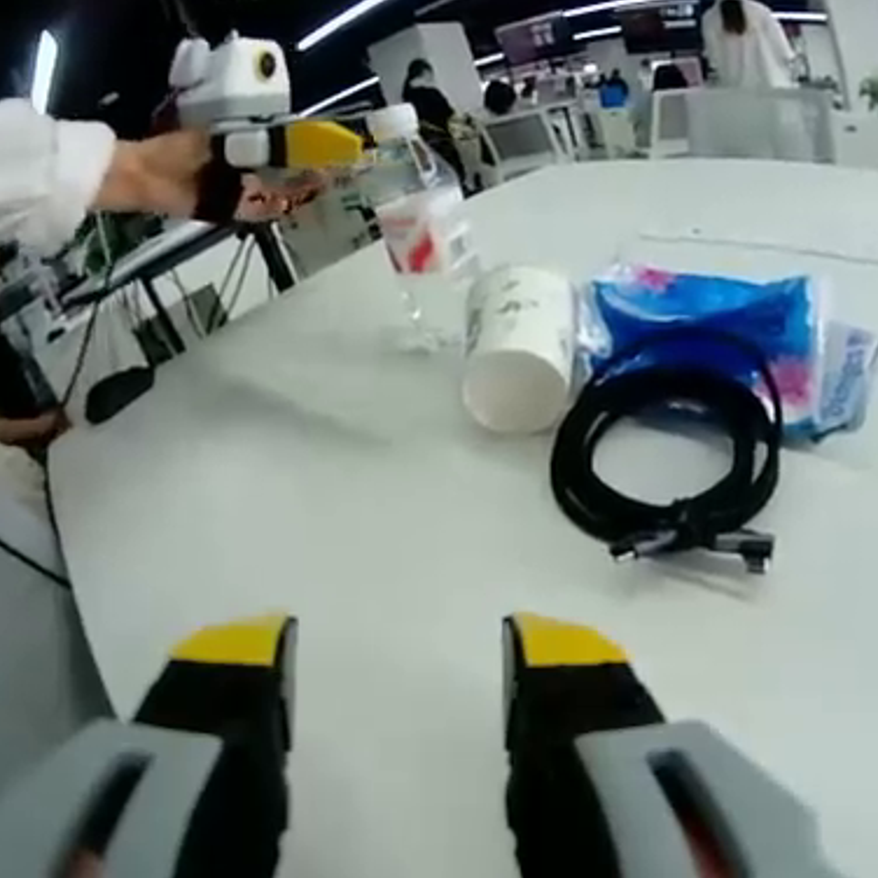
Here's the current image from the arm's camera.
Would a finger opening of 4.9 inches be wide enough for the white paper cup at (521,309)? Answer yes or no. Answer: Yes.
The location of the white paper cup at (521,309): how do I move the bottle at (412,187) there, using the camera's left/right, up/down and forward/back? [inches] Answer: 2 inches to the right, 4 inches down and 2 inches back.
